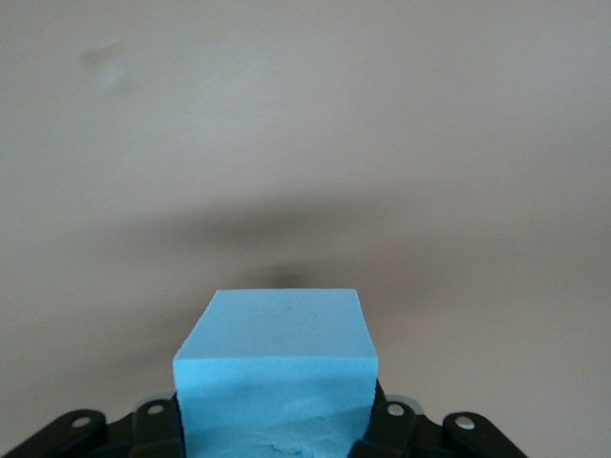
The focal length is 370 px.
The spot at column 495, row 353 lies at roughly 0.31 meters from the camera.
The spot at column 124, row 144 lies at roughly 0.23 meters from the camera.
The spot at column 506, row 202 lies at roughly 0.28 meters from the camera.
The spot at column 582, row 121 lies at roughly 0.27 meters from the camera.
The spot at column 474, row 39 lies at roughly 0.25 meters from the camera.
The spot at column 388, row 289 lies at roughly 0.28 meters from the camera.
